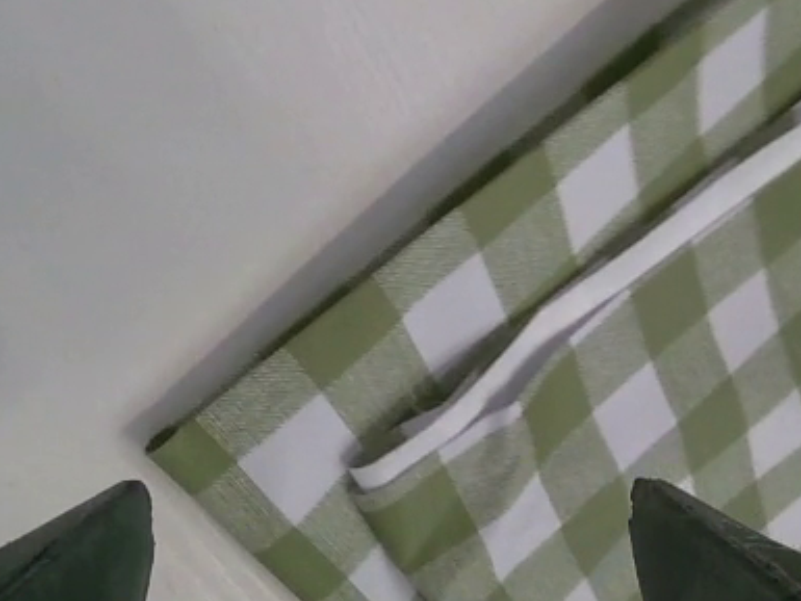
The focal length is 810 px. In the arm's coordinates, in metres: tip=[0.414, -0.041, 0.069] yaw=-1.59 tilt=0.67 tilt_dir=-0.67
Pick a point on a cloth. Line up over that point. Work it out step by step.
Cloth: pixel (263, 458)
Spot straight below the gripper: (304, 416)
Error right in the picture ≈ -0.010 m
Error up in the picture ≈ -0.009 m
Picture right, in the arm's axes = (cos(yaw), sin(yaw)) = (cos(-1.59), sin(-1.59)) = (-0.019, -1.000)
Picture up, in the arm's axes = (-sin(yaw), cos(yaw)) = (1.000, -0.019)
Move = error right × picture right + error up × picture up = -0.010 × (-0.019, -1.000) + (-0.009) × (1.000, -0.019) = (-0.009, 0.010) m
Target = tip + move = (0.414, -0.041) + (-0.009, 0.010) = (0.405, -0.031) m
Distance to move = √((-0.009)² + 0.010²) = 0.013 m
Lined up already (within 0.02 m)? 0.013 < 0.02, so yes
